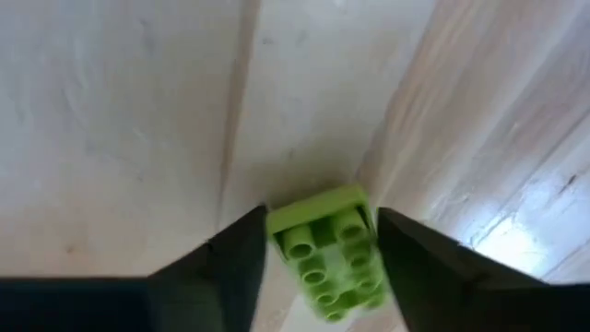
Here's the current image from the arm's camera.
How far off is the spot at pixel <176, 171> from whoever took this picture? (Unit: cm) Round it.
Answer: 9
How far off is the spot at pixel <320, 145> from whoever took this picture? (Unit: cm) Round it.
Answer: 10
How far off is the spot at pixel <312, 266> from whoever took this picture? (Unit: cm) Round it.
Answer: 10
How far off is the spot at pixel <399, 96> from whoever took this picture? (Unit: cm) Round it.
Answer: 9
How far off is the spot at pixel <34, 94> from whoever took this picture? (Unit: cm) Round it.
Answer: 7
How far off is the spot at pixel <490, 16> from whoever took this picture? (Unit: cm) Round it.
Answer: 8
